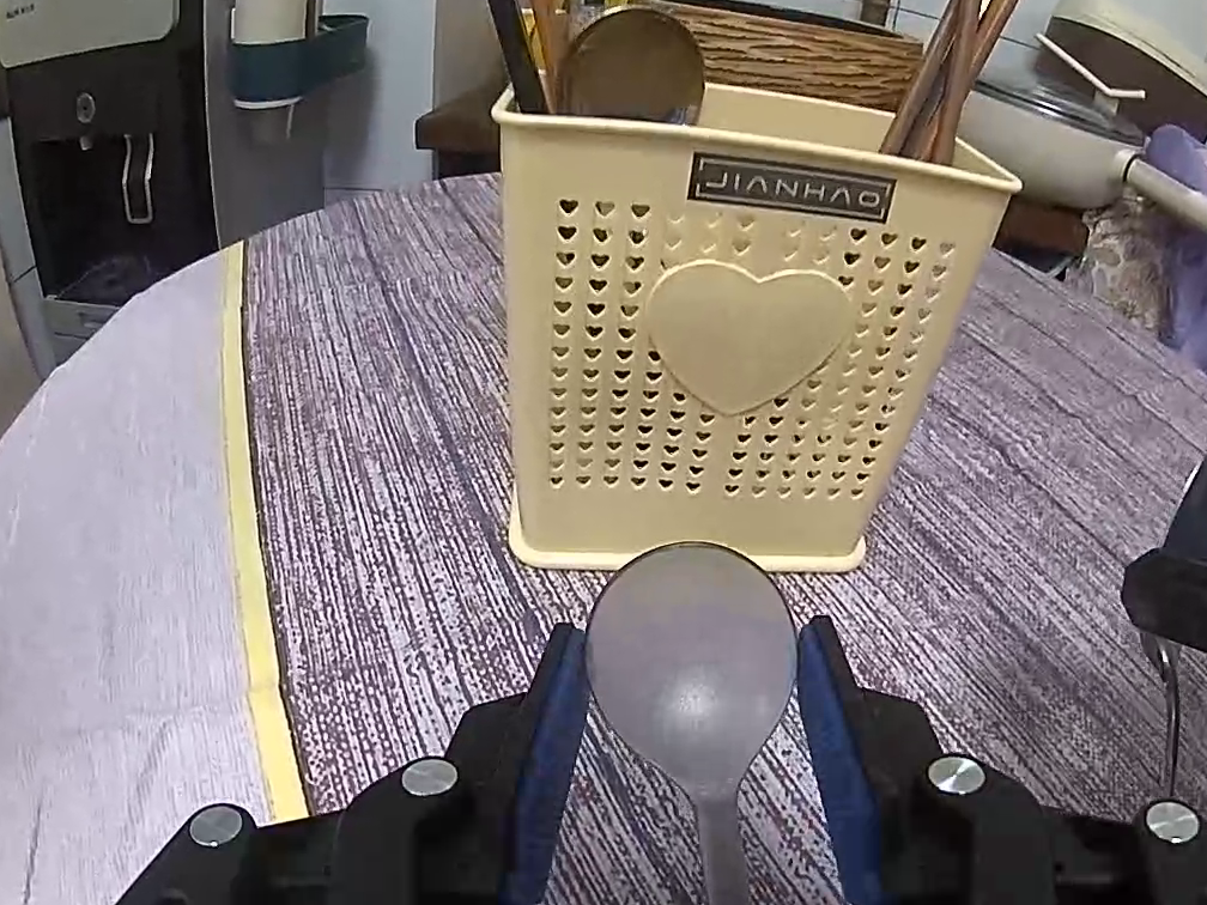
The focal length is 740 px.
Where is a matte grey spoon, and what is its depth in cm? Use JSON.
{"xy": [697, 678], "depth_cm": 12.1}
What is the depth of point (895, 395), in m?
0.225
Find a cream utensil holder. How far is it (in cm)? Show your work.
Pixel: (751, 330)
Opposite edges: (508, 325), (953, 330)
Apparent span = √((953 - 508)² + (330 - 325)²) = 445 px
Real span ≈ 12.9 cm
Distance from the camera = focal length · real span / apparent span = 740 · 12.9 / 445 = 21.5 cm
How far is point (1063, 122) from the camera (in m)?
0.674
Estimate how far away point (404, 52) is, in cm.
74.6
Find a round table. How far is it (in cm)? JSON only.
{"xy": [92, 558], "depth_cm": 21.1}
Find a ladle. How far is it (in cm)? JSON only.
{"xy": [634, 64], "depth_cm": 19.5}
